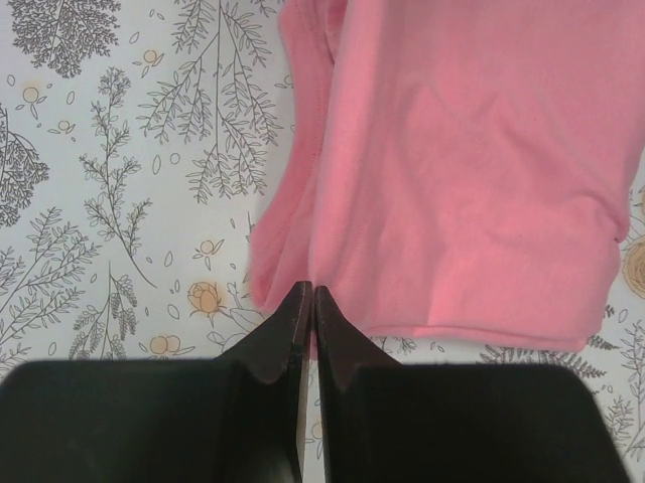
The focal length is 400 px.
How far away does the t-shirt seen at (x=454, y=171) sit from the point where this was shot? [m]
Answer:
roughly 0.215 metres
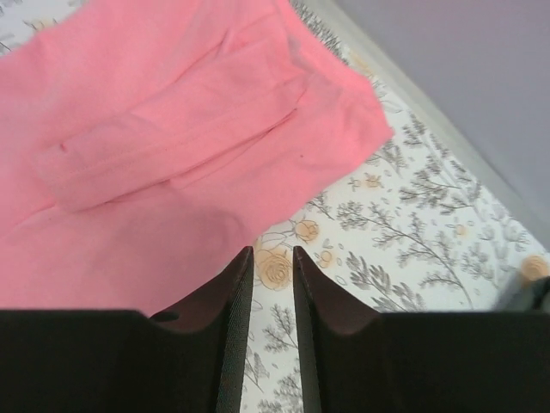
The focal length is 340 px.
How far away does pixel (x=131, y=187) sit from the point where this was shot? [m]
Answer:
roughly 0.223 metres
